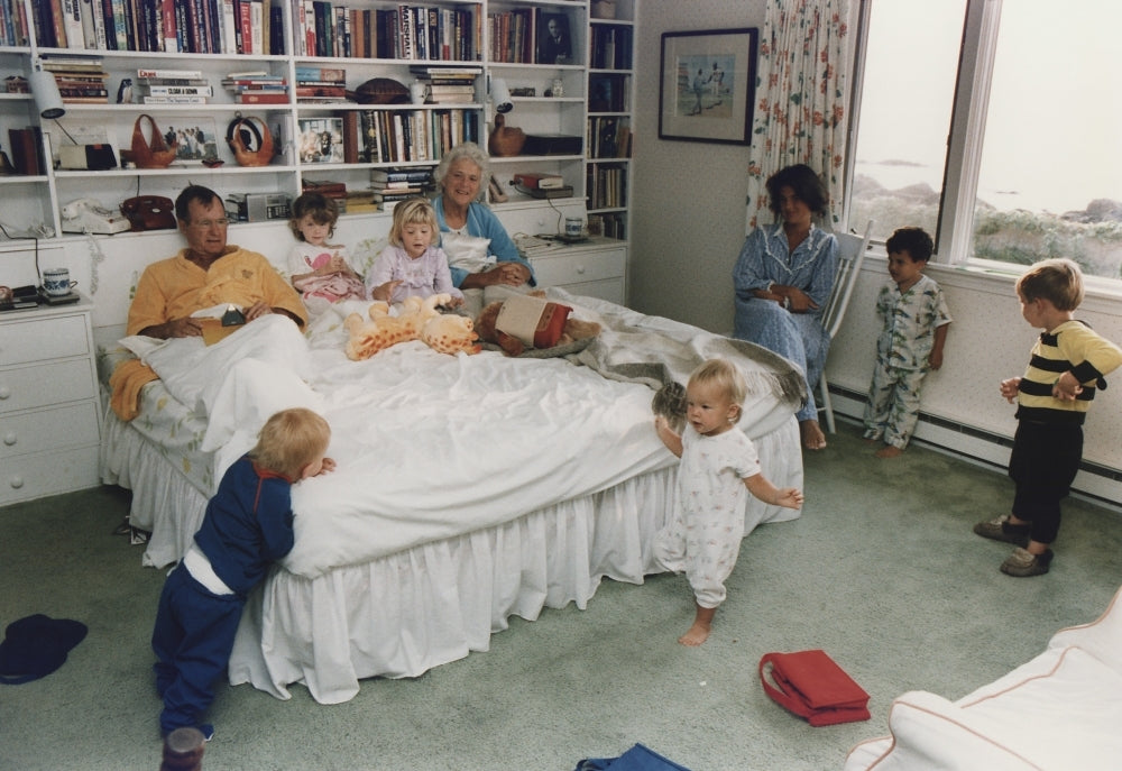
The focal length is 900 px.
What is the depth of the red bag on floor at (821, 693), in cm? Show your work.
Endpoints: (764, 691), (865, 691)
Physical size: about 25.7 cm
Size in the image = 865 - 764 = 101 px
Distance from the camera = focal length * physical size / size in the image = 900 * 25.7 / 101 = 229.0 cm
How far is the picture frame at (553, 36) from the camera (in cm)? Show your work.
Endpoints: (553, 10), (553, 64)
Physical size: about 28.9 cm
Size in the image = 64 - 10 = 54 px
Distance from the camera = focal length * physical size / size in the image = 900 * 28.9 / 54 = 481.7 cm
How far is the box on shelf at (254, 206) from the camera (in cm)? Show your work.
Endpoints: (226, 208), (291, 206)
Physical size: about 28.7 cm
Size in the image = sqrt((291 - 226)^2 + (208 - 206)^2) = 65 px
Distance from the camera = focal length * physical size / size in the image = 900 * 28.7 / 65 = 397.4 cm
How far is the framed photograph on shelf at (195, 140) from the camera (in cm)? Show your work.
Endpoints: (165, 139), (216, 139)
Physical size: about 22.6 cm
Size in the image = 216 - 165 = 51 px
Distance from the camera = focal length * physical size / size in the image = 900 * 22.6 / 51 = 398.8 cm
